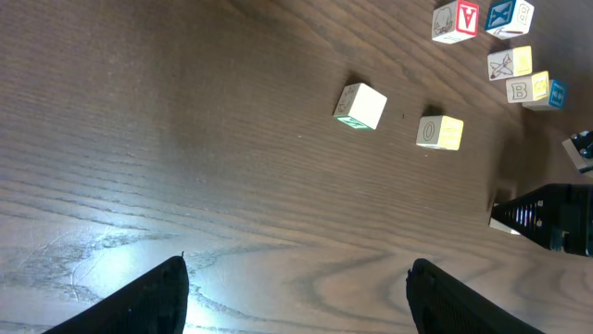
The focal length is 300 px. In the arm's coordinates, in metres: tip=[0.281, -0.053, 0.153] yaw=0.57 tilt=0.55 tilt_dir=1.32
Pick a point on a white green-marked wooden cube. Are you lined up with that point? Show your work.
White green-marked wooden cube: pixel (361, 103)
Going straight down, the gripper lands at: (215, 191)
Gap right in the image ≈ 0.115 m
Gap up in the image ≈ 0.072 m
Image right, in the arm's axes = (cos(yaw), sin(yaw)) = (cos(0.57), sin(0.57)) = (0.842, 0.540)
Image up, in the arm's axes = (-sin(yaw), cos(yaw)) = (-0.540, 0.842)
Move = gap right × image right + gap up × image up = 0.115 × (0.842, 0.540) + 0.072 × (-0.540, 0.842) = (0.058, 0.123) m
Target = tip + move = (0.281, -0.053) + (0.058, 0.123) = (0.339, 0.070) m
Distance to move = √(0.058² + 0.123²) = 0.136 m
Lined up (within 0.02 m)? 0.136 ≥ 0.02, so no
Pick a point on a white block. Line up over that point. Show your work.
White block: pixel (456, 18)
Going straight down, the gripper lands at: (215, 191)
Gap right in the image ≈ 0.221 m
Gap up in the image ≈ 0.159 m
Image right, in the arm's axes = (cos(yaw), sin(yaw)) = (cos(0.57), sin(0.57)) = (0.842, 0.540)
Image up, in the arm's axes = (-sin(yaw), cos(yaw)) = (-0.540, 0.842)
Move = gap right × image right + gap up × image up = 0.221 × (0.842, 0.540) + 0.159 × (-0.540, 0.842) = (0.100, 0.253) m
Target = tip + move = (0.281, -0.053) + (0.100, 0.253) = (0.381, 0.200) m
Distance to move = √(0.100² + 0.253²) = 0.272 m
Lined up before moving (within 0.02 m)? 0.272 ≥ 0.02, so no
